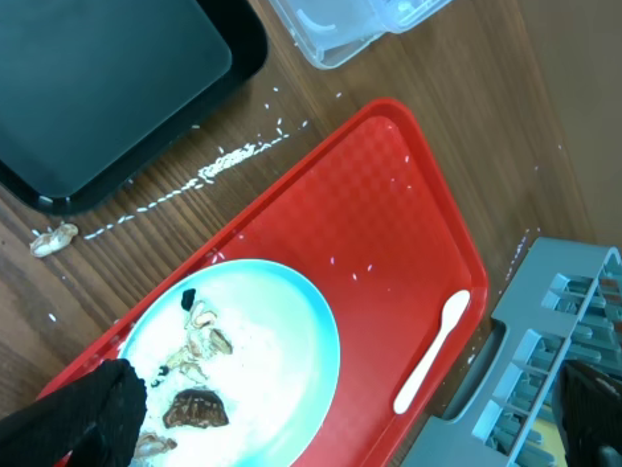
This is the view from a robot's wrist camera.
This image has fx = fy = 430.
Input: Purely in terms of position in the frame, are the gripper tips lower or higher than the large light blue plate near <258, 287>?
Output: Lower
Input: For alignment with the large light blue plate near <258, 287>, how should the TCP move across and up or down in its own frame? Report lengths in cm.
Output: 7.1 cm left; 11.9 cm down
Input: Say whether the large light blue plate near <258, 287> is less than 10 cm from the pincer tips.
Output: Nope
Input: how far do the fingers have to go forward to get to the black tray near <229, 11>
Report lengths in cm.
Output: 26.6 cm
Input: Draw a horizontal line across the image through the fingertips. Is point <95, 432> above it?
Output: Nope
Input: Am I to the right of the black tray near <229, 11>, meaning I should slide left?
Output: Yep
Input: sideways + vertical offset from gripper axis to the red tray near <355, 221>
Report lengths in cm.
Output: 0.7 cm right; 10.0 cm down
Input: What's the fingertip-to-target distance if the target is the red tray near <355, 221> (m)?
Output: 0.316 m
